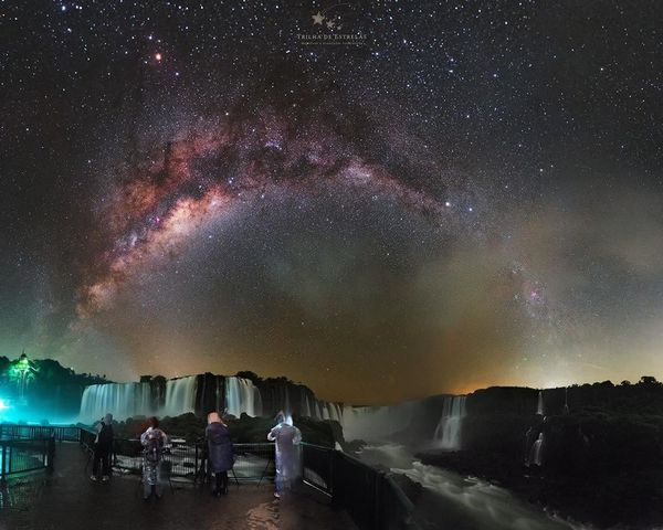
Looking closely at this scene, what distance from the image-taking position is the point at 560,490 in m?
57.6

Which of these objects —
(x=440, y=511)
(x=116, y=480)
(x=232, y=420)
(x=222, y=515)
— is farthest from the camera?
(x=232, y=420)

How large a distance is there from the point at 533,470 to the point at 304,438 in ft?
128

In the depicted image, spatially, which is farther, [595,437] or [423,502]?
[595,437]

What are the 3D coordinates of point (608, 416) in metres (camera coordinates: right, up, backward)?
(33.56, -18.42, -72.50)

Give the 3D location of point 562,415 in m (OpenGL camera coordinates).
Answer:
(30.03, -19.56, -77.56)

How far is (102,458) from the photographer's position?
709 inches

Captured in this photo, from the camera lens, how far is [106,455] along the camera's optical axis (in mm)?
18250

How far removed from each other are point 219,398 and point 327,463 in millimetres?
67904

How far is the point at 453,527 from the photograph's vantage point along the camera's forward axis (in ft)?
135

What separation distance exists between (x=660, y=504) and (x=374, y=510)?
52.6m

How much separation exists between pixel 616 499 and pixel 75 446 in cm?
4577

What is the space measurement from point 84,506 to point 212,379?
67628mm

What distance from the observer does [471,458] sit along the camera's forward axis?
76.0 m

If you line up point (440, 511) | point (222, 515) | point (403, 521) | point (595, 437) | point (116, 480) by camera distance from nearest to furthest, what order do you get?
point (403, 521) < point (222, 515) < point (116, 480) < point (440, 511) < point (595, 437)

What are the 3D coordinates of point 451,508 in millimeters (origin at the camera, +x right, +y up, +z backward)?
(9486, -19278, -47312)

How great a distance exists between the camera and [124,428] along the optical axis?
49.4 metres

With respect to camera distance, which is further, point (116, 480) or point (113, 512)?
point (116, 480)

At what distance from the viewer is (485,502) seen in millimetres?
52250

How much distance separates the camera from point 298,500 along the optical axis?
13.9 metres

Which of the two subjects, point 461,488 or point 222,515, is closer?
point 222,515

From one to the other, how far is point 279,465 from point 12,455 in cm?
869

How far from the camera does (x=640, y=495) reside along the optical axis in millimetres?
54375
